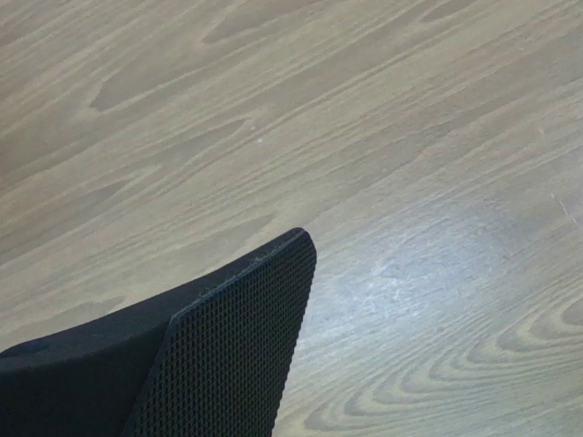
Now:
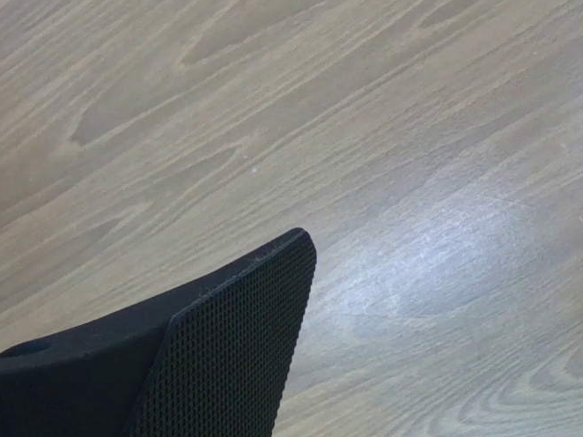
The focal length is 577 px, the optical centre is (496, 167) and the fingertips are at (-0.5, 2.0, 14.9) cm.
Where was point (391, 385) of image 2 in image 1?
[369, 342]
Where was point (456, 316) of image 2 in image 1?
[433, 280]
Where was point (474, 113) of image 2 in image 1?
[463, 98]
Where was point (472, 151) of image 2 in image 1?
[459, 131]
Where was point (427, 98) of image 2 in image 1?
[423, 83]
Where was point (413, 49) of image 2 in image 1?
[414, 40]
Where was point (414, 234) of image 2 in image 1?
[401, 204]
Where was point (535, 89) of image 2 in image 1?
[519, 80]
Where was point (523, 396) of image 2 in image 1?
[490, 355]
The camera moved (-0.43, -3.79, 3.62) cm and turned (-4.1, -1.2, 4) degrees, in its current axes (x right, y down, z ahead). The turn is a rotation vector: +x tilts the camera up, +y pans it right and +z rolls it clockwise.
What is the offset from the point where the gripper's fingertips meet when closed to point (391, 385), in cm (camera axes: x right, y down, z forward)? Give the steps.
Same point in image 1: (369, 342)
Lens distortion: small
With the camera's turn undone = (369, 342) rotated by (4.1, 1.2, -4) degrees = (395, 305)
Disparity in y = 305 - 385 = -80 px
Pixels from centre = 305 - 167 = 138 px
Depth = (focal length · move down - pixels from centre · move ahead) / disparity = (577 · (-3.79) - 138 · 3.62) / (-80) = (-2186.83 - 499.56) / (-80) = -2686.39 / (-80) = 33.6 cm
Right of the camera = (x - centre x) · depth / focal length = (391 - 496) · 33.6 / 577 = -6.1 cm
Down from the camera = (y - centre y) · depth / focal length = (385 - 167) · 33.6 / 577 = 12.7 cm
From the fingertips = (right, down, depth) - fingertips = (-6.1, 12.7, 33.6) - (-0.5, 2.0, 14.9) = (-5.6, 10.7, 18.7) cm
Is that point where the fingertips would close? no
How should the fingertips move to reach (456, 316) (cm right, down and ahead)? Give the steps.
Same point in image 1: (433, 280)
Lens distortion: small
With the camera's turn undone = (433, 280) rotated by (4.1, 1.2, -4) degrees = (452, 241)
Disparity in y = 241 - 316 = -75 px
Pixels from centre = 241 - 167 = 74 px
Depth = (focal length · move down - pixels from centre · move ahead) / disparity = (577 · (-3.79) - 74 · 3.62) / (-75) = (-2186.83 - 267.88) / (-75) = -2454.71 / (-75) = 32.7 cm
Right of the camera = (x - centre x) · depth / focal length = (456 - 496) · 32.7 / 577 = -2.3 cm
Down from the camera = (y - centre y) · depth / focal length = (316 - 167) · 32.7 / 577 = 8.4 cm
From the fingertips = (right, down, depth) - fingertips = (-2.3, 8.4, 32.7) - (-0.5, 2.0, 14.9) = (-1.8, 6.4, 17.8) cm
Is that point where the fingertips would close? no
